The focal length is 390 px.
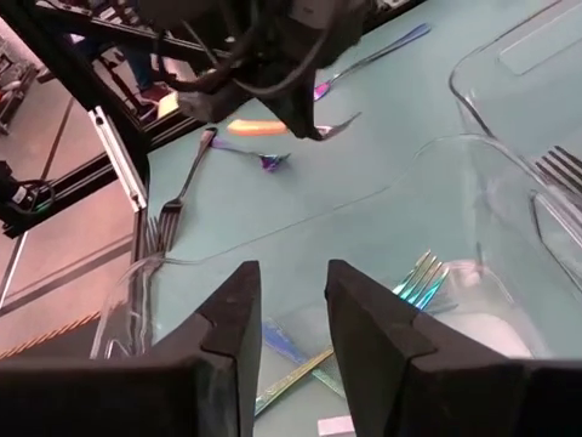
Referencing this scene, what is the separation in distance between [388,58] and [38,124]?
12.727 ft

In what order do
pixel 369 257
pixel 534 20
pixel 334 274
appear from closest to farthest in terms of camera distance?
pixel 334 274 → pixel 369 257 → pixel 534 20

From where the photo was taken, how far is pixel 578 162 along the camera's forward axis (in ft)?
0.995

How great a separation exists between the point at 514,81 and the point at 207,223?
1.069ft

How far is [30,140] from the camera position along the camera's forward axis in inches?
128.62

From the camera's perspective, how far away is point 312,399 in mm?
270

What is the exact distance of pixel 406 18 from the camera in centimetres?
52.6

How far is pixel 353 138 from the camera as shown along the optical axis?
16.72 inches

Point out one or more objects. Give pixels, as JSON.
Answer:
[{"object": "clear plastic container", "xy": [498, 159]}]

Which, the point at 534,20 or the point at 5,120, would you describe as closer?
the point at 534,20

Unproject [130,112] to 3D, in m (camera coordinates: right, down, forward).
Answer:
(-0.223, -0.147, 0.539)

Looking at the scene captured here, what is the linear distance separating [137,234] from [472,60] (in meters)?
0.416

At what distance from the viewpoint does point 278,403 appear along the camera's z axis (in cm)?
27.7

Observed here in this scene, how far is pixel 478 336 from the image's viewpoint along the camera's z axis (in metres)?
0.257

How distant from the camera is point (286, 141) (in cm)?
46.9

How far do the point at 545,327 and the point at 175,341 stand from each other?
250mm

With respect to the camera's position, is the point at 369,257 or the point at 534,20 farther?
the point at 534,20

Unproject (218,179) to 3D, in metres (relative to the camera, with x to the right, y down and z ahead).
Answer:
(-0.087, -0.047, 0.477)
